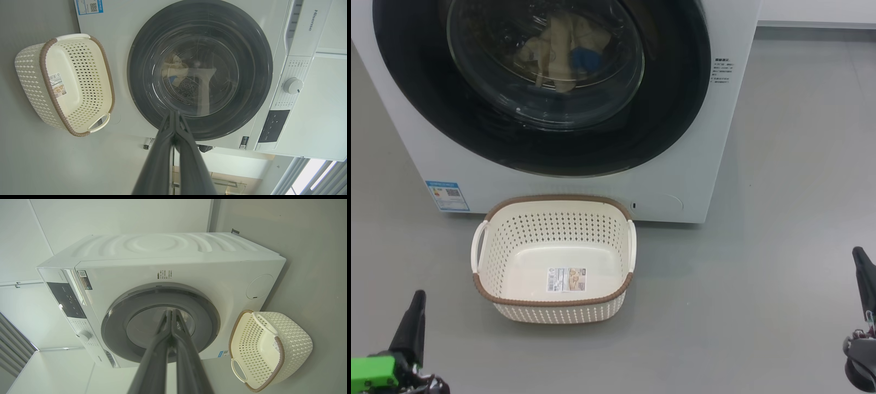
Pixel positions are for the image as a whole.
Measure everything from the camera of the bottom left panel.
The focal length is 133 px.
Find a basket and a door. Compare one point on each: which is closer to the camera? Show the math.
Basket: pixel (294, 340), depth ≈ 37.7 cm
Door: pixel (114, 326), depth ≈ 48.1 cm
Comparison: 37.7 < 48.1
Closer: basket
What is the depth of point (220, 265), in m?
0.408
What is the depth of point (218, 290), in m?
0.464
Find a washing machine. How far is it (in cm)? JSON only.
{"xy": [162, 247], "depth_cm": 48.7}
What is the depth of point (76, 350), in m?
1.433
